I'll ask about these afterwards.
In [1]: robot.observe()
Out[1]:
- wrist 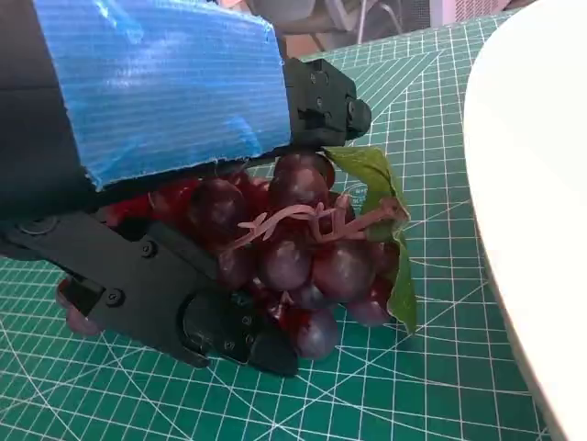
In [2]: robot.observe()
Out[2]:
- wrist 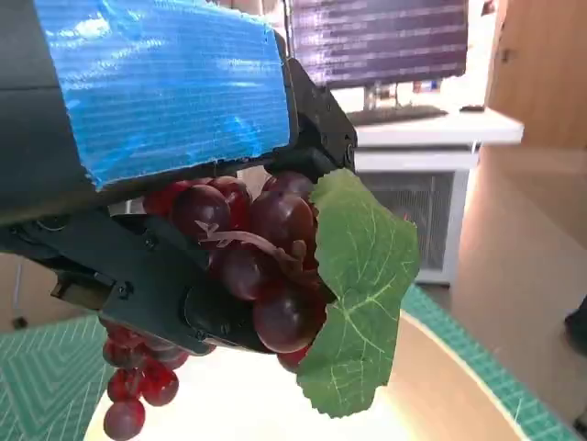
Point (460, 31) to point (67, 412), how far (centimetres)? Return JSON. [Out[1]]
{"result_cm": 33.4}
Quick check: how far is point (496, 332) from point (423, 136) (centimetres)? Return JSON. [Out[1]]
{"result_cm": 11.5}
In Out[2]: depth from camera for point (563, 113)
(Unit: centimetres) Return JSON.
{"result_cm": 270.7}
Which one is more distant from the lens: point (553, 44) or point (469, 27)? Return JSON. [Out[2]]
{"result": "point (553, 44)"}
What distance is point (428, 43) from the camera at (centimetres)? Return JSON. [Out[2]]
{"result_cm": 111.8}
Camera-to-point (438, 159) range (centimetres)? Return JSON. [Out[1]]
{"result_cm": 18.0}
